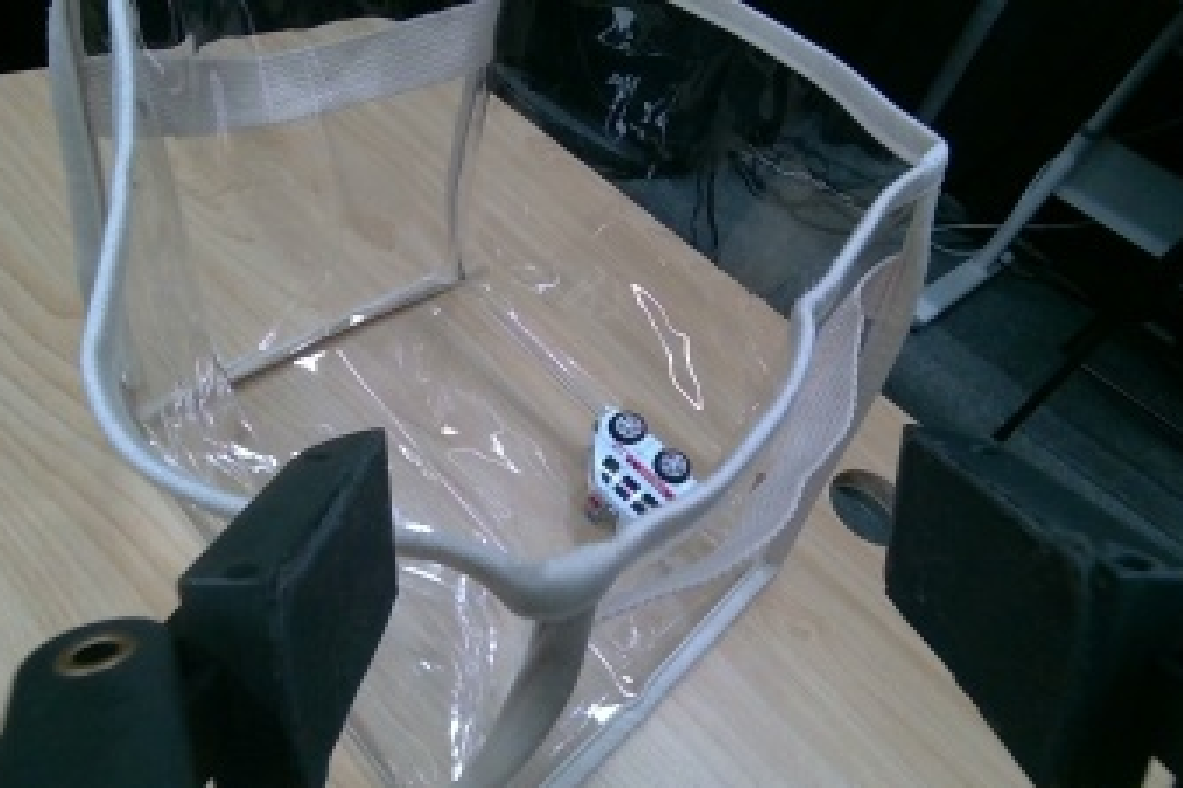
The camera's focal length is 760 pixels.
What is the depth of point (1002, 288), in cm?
178.6
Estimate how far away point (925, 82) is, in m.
1.90
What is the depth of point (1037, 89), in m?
1.71
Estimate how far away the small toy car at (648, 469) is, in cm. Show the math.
Real span: about 4.3 cm
Opposite edges: (593, 464), (687, 473)
Apparent span = sqrt((687 - 593)^2 + (473 - 464)^2) = 94 px
Depth = focal length * real span / apparent span = 760 * 4.3 / 94 = 34.8 cm
